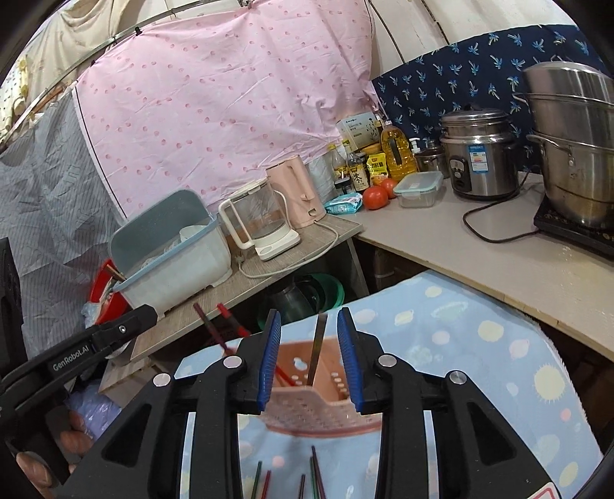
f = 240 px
In pixel coordinates, is x of the kettle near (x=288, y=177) minus x of the rice cooker negative or positive?
1: positive
2: negative
Answer:
2
If the kettle were mistakenly moved to exactly where the rice cooker is, would it shift to the left or right?
1: right
2: left
Answer:
1
